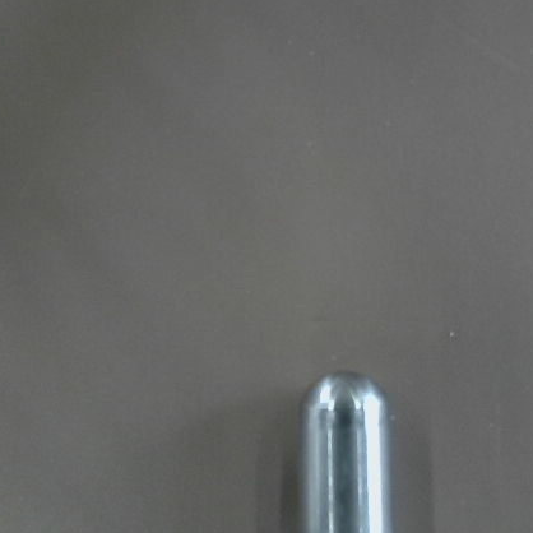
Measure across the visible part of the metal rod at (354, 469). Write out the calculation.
Physical size ~ 2.4 cm
Endpoints: (301, 471), (390, 469)
Size in the image = sqrt((390 - 301)**2 + (471 - 469)**2) = 89 px
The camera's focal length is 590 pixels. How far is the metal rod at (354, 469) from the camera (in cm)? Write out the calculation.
Depth = focal length * physical size / size in the image = 590 * 2.4 / 89 = 15.9 cm
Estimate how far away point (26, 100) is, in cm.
17.9
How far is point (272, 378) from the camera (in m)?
0.169
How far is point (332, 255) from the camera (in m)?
0.171
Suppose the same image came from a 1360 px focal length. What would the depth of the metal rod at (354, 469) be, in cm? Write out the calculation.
Depth = focal length * physical size / size in the image = 1360 * 2.4 / 89 = 36.7 cm
